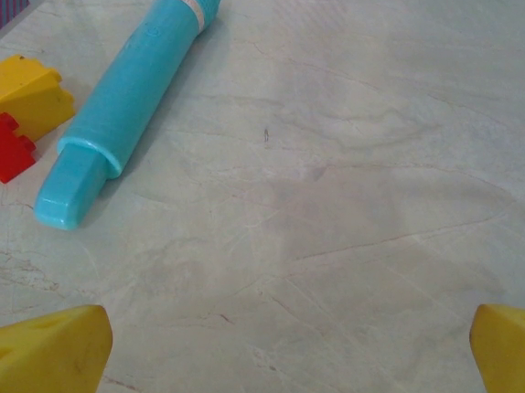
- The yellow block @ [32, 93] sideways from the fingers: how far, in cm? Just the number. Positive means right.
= -14.1
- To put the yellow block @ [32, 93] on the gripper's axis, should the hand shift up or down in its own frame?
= up
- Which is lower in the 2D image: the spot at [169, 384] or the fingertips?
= the spot at [169, 384]
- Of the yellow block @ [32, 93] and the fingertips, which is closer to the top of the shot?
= the yellow block @ [32, 93]
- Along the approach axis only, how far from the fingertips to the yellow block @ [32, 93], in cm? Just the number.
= 13.1
